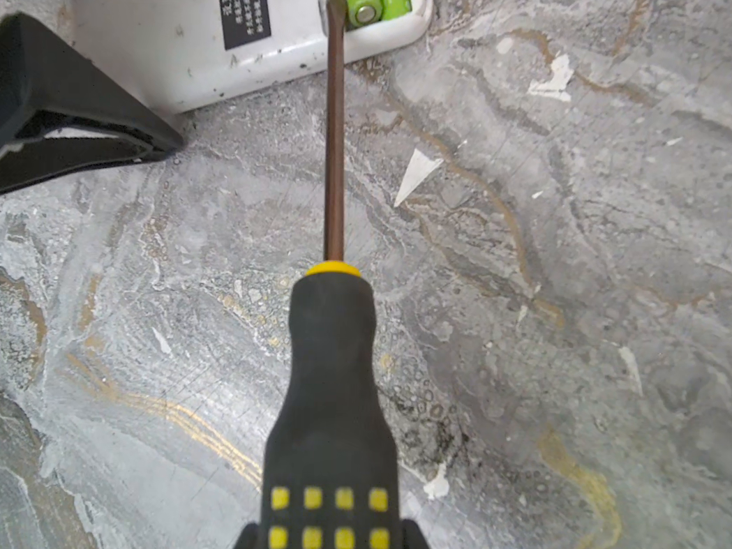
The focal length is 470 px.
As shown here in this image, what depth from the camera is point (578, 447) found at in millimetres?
142

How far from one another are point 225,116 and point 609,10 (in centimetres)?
13.0

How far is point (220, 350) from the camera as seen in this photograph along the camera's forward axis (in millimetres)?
169

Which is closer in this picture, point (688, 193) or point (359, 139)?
point (688, 193)

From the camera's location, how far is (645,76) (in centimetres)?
14.5

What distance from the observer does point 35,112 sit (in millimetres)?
110

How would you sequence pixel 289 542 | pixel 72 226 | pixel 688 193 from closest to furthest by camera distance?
pixel 289 542 < pixel 688 193 < pixel 72 226

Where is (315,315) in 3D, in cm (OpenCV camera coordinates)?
(-1.1, 0.8, 9.4)

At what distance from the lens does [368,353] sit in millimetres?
94

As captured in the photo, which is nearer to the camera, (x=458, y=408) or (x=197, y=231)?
(x=458, y=408)

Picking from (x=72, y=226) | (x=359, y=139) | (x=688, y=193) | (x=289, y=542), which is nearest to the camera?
(x=289, y=542)

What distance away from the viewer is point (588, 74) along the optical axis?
0.15m

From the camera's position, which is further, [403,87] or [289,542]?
[403,87]

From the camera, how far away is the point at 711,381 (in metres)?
0.14

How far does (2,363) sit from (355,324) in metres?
0.19

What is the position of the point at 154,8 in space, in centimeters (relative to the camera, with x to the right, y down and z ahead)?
(-7.6, -9.0, 16.3)

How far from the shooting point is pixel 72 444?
18.2 cm

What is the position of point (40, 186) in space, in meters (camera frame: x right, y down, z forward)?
(-0.143, -0.036, 0.194)

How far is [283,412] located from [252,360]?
0.09m

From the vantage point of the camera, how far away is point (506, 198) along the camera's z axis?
0.495ft

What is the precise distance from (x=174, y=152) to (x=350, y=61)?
0.242 ft

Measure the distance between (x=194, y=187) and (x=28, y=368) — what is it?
0.10 m

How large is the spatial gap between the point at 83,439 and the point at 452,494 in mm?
145
